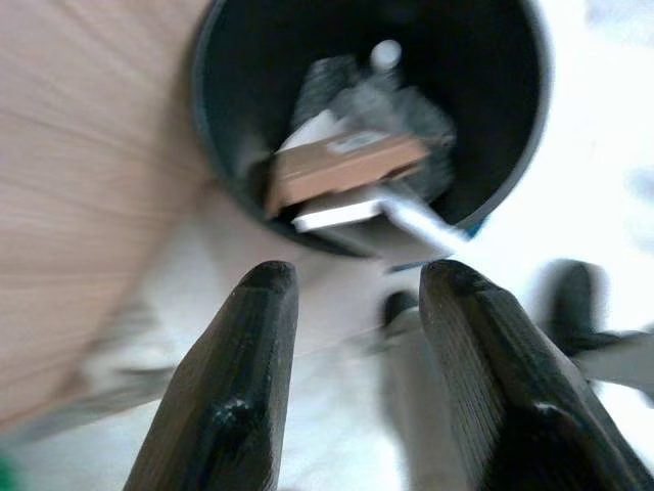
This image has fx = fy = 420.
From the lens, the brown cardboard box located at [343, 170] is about 31.8 centimetres away.
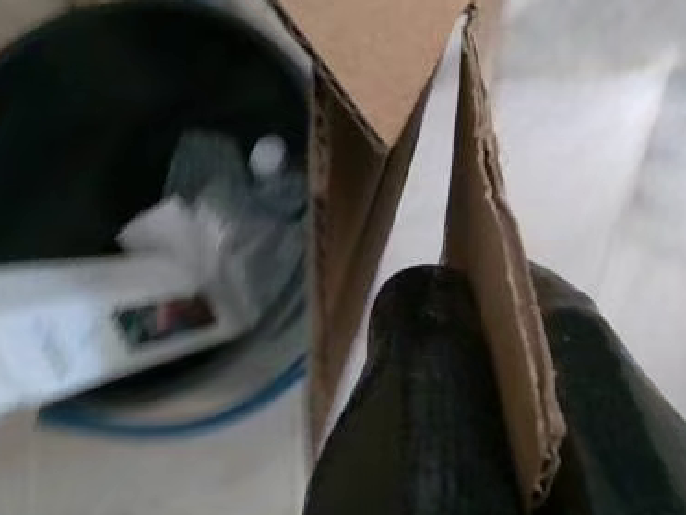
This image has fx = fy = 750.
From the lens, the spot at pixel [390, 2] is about 7.8 centimetres away.
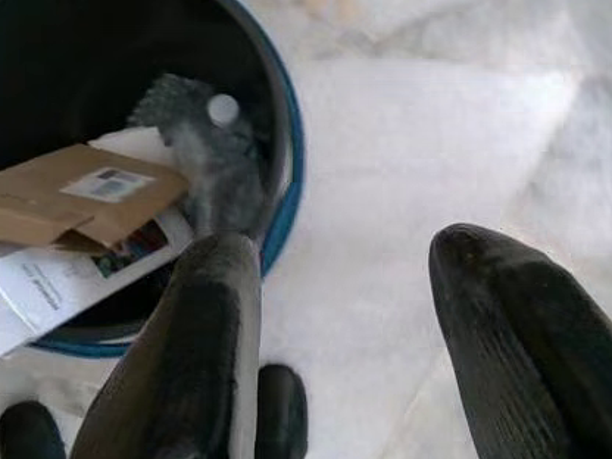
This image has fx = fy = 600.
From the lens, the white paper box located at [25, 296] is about 41.2 centimetres away.
